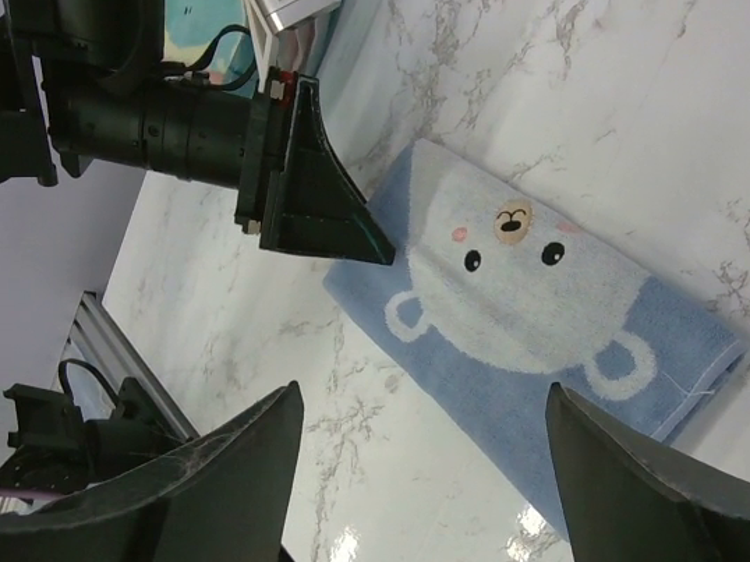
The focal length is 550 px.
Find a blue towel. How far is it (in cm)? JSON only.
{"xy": [502, 301], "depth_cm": 32.3}
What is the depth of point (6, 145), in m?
0.271
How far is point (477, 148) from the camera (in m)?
0.369
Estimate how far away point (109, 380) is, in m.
0.671
